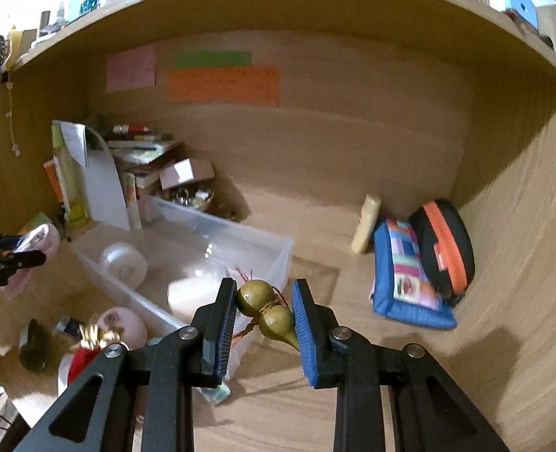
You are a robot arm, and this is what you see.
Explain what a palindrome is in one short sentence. A palindrome is a word or phrase that reads the same forwards and backwards.
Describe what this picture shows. A black two-jawed gripper holds a green gourd-shaped charm over a wooden surface with a white open bin, colorful pouches and assorted small items around it.
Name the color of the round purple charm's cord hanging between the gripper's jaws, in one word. Red; the charm itself is green, not purple.
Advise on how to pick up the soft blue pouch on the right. Grip its edge gently and lift.
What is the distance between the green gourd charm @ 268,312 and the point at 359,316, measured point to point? I'd say 23.9 centimeters.
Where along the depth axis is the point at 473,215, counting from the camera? Its depth is about 26.8 centimeters.
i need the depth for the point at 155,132 The depth is 41.3 centimeters.
